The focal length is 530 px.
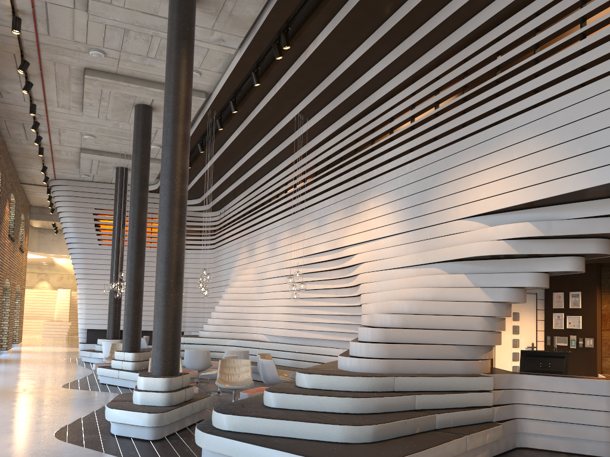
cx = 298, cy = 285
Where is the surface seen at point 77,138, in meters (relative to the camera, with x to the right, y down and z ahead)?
(-5.93, -3.93, 14.04)

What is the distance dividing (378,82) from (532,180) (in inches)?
148

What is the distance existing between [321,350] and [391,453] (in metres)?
6.98

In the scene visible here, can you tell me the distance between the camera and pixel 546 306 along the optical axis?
901 cm

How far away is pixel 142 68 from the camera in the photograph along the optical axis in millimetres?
9902

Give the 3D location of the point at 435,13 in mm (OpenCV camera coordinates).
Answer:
(1793, -3582, 6911)

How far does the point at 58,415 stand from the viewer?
763 centimetres

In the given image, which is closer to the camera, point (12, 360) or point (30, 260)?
point (12, 360)

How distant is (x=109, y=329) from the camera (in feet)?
52.1

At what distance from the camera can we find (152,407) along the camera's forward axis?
258 inches

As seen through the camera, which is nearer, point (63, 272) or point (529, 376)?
point (529, 376)

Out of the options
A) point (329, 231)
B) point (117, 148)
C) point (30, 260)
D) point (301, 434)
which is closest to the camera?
point (301, 434)

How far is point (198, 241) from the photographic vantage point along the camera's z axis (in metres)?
19.4

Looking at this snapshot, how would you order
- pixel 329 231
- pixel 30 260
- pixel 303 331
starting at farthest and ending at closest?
1. pixel 30 260
2. pixel 303 331
3. pixel 329 231

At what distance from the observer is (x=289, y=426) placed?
5.02 meters

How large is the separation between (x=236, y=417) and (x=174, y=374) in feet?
6.70

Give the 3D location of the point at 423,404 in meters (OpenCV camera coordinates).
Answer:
(1.37, 1.32, 5.78)

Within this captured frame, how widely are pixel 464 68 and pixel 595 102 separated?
2.26 m

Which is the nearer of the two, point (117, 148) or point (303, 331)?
point (303, 331)

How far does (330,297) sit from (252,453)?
6812 millimetres

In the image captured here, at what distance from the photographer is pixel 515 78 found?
608cm

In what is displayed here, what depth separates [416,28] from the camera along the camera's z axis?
729 cm

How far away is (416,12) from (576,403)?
210 inches
